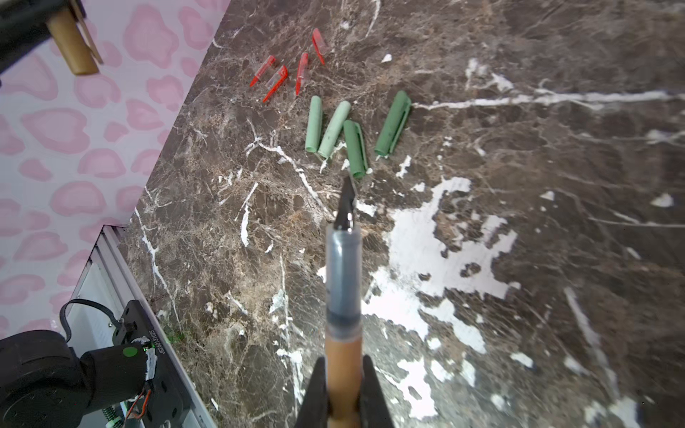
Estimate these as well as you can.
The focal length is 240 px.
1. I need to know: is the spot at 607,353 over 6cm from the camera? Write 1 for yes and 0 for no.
1
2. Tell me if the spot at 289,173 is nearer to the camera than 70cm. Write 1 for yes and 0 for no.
1
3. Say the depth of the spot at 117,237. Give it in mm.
about 477mm
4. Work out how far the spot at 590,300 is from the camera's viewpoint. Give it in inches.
about 5.8in
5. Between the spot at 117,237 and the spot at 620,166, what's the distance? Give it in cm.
about 70.6cm
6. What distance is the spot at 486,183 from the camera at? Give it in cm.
about 18.6cm
